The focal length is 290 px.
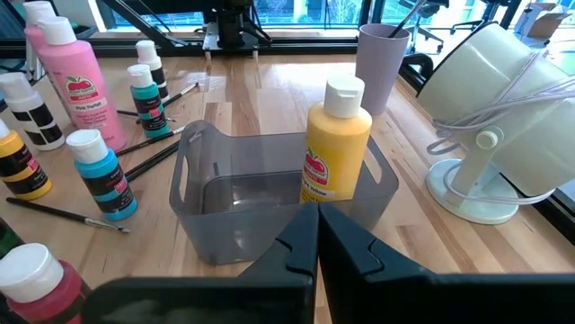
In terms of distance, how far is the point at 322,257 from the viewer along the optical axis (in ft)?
0.294

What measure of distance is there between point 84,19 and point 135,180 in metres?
3.816

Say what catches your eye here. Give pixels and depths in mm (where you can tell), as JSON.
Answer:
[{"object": "brush handle", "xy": [409, 17]}, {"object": "lilac cup", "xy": [382, 54], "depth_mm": 435}, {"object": "yellow bottle", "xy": [334, 148], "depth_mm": 217}]

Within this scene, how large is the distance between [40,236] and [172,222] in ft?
0.420

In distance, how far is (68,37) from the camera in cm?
31.2

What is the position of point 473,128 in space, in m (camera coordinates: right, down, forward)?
(0.169, -0.033, 0.272)

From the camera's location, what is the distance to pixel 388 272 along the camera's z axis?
0.189 feet

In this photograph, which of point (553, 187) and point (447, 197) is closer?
point (553, 187)

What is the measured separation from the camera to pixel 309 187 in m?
0.253

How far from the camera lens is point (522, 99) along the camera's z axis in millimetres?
243

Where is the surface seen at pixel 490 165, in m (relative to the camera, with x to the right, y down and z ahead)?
(0.207, 0.002, 0.304)

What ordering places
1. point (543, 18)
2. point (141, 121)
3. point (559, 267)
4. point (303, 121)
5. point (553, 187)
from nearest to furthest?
1. point (553, 187)
2. point (559, 267)
3. point (141, 121)
4. point (303, 121)
5. point (543, 18)

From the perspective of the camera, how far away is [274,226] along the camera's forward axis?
0.245m

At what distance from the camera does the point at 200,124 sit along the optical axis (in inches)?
12.51

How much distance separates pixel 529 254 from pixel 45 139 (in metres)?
0.595

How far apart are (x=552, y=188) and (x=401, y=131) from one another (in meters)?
0.226

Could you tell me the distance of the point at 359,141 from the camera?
8.55 inches

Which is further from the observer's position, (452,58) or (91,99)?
(91,99)
